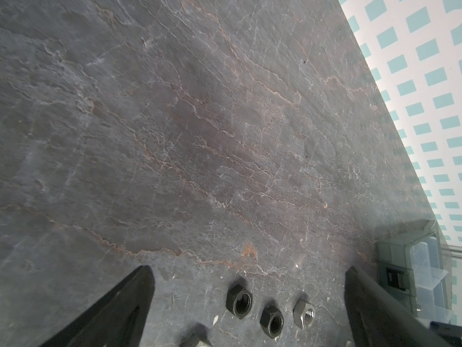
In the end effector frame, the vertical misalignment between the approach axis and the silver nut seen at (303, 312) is 14cm down.
